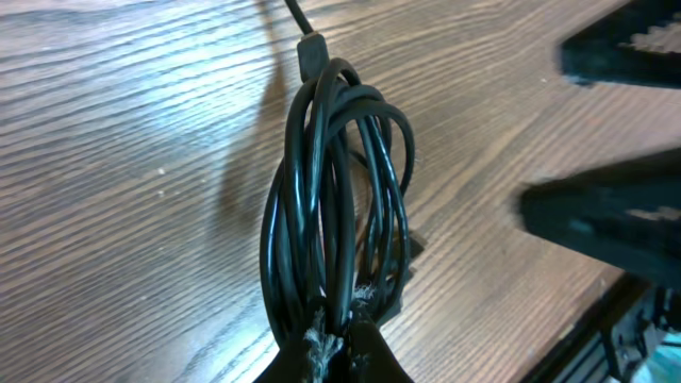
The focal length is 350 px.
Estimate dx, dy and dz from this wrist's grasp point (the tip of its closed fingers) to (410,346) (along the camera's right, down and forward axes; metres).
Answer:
(0.049, 0.075, 0.147)

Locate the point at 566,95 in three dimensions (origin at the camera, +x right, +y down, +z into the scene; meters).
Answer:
(0.193, -0.083, 0.294)

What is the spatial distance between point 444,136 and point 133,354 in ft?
0.725

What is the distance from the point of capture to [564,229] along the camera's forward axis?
9.1 centimetres

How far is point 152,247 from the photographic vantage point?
0.167 meters

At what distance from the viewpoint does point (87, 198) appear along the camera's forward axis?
15.3 centimetres

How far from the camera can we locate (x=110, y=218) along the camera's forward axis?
0.517 ft

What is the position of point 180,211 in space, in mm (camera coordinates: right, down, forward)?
(-80, 9, 170)

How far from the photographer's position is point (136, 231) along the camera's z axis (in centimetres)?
16.3

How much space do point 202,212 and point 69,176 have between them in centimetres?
5.7

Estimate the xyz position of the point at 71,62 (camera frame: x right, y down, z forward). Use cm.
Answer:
(-11.6, -5.6, 14.7)

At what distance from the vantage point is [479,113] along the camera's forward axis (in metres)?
0.252

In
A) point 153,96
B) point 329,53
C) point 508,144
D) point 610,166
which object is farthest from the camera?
point 508,144

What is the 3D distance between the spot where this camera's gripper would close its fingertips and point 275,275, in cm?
2.0

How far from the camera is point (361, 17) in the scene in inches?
8.04

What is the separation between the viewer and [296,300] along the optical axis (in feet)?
0.310

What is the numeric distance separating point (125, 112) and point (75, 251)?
0.218ft

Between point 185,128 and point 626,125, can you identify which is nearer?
point 185,128

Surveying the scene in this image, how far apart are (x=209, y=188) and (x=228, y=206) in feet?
0.044

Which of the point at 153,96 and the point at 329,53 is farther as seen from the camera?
the point at 329,53

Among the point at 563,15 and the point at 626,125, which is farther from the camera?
the point at 626,125

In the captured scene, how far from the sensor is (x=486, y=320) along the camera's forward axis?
0.902 ft

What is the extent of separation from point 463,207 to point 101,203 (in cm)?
22.1

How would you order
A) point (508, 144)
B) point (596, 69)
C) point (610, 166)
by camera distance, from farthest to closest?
point (508, 144) → point (596, 69) → point (610, 166)

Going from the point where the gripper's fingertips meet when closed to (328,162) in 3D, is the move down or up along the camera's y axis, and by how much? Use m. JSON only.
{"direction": "up", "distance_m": 0.043}

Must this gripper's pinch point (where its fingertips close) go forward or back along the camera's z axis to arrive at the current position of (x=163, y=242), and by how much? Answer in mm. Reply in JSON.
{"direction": "forward", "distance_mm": 73}

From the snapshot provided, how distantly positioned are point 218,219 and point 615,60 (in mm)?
186
